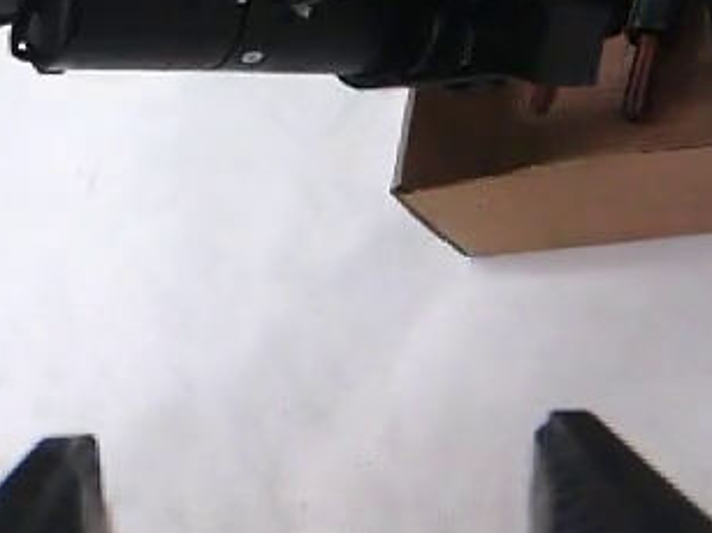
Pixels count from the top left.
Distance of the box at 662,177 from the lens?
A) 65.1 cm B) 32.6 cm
B)
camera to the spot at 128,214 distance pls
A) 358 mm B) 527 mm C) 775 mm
B)
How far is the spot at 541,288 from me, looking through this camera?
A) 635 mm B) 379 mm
B)
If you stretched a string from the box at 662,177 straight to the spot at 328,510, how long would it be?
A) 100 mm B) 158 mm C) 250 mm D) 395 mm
B)
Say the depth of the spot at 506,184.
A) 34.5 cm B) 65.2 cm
A)
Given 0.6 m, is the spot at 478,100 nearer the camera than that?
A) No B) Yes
B)
